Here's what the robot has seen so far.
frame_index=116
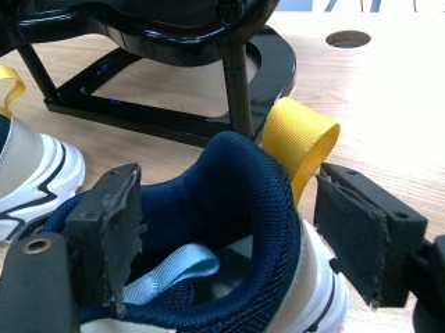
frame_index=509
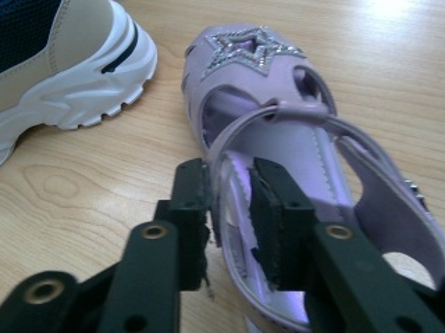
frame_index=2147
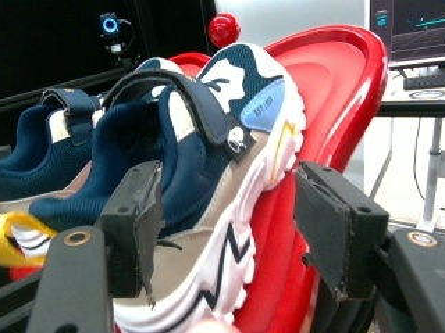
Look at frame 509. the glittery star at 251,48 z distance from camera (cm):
13.8
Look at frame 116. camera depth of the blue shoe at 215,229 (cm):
14.5
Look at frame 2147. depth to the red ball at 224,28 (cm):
29.2
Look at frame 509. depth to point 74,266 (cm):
14.2
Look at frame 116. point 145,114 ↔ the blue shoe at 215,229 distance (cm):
18.5
